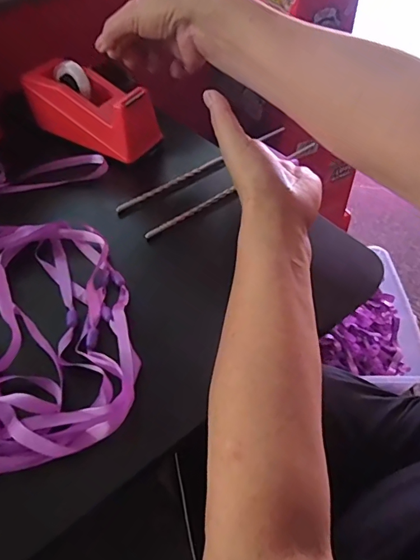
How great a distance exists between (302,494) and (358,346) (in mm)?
547

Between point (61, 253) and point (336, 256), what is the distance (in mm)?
247

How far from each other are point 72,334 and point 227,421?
0.152m

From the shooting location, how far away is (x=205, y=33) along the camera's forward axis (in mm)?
370

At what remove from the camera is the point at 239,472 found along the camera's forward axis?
22.5 cm

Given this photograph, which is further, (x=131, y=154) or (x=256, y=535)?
(x=131, y=154)

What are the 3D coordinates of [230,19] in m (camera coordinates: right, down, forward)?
(0.016, -0.207, 0.353)

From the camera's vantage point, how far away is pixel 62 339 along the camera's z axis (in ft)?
1.094

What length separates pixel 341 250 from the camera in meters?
0.398

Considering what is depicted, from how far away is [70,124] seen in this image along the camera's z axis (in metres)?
0.493

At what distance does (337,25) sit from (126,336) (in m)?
0.509

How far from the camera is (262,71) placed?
35.5cm

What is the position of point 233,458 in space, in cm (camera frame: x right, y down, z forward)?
(1.2, 9.3, 23.1)

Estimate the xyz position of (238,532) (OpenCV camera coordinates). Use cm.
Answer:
(1.3, 11.9, 20.9)

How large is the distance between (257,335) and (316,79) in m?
0.196

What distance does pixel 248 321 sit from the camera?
0.924 feet

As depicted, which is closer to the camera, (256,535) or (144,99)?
(256,535)

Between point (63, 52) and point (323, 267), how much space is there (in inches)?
15.84

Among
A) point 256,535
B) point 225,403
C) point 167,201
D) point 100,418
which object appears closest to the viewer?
point 256,535

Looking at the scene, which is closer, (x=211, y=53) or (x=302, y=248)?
(x=302, y=248)

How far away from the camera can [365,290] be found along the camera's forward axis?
39.0cm

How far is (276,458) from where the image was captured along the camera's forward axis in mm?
227

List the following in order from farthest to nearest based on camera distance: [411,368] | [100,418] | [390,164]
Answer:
[411,368] → [390,164] → [100,418]
